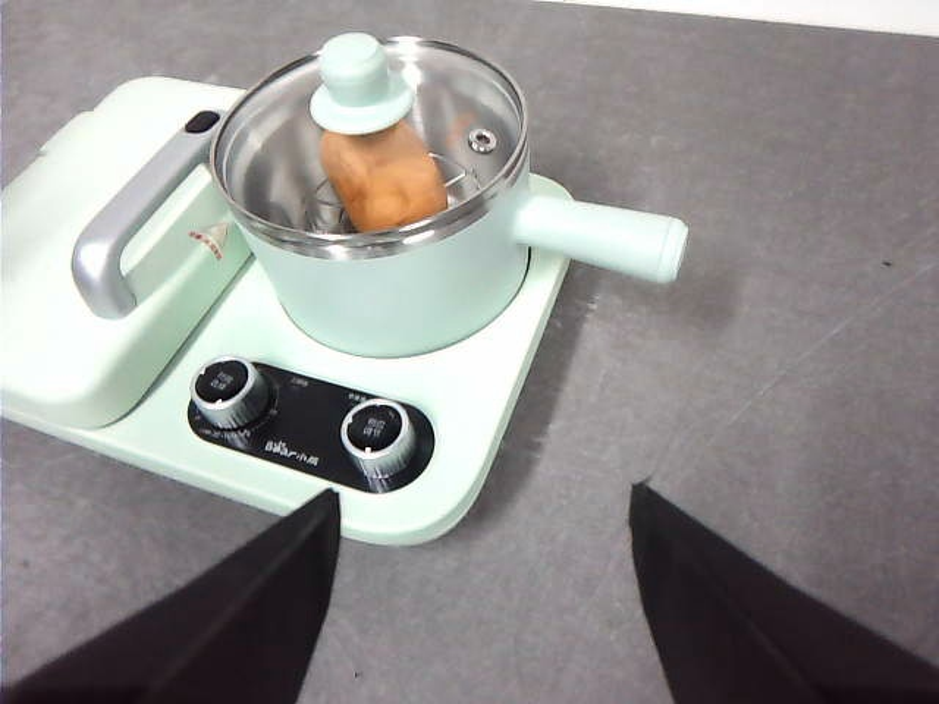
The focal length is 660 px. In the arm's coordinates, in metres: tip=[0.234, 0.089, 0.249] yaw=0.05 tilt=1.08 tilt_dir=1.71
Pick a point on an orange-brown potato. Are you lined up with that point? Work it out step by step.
Orange-brown potato: at (385, 176)
Going straight down, the gripper lands: below the picture
Offset right in the picture ≈ -0.061 m
Offset up in the picture ≈ 0.219 m
Picture right, in the arm's axes = (cos(yaw), sin(yaw)) = (cos(0.05), sin(0.05)) = (0.999, 0.050)
Picture up, in the arm's axes = (-sin(yaw), cos(yaw)) = (-0.050, 0.999)
Move = offset right × picture right + offset up × picture up = -0.061 × (0.999, 0.050) + 0.219 × (-0.050, 0.999) = (-0.072, 0.216) m
Goal = tip + move = (0.234, 0.089) + (-0.072, 0.216) = (0.162, 0.305) m
Length of the move = √((-0.072)² + 0.216²) = 0.228 m
Lined up (within 0.02 m)? 0.228 ≥ 0.02, so no
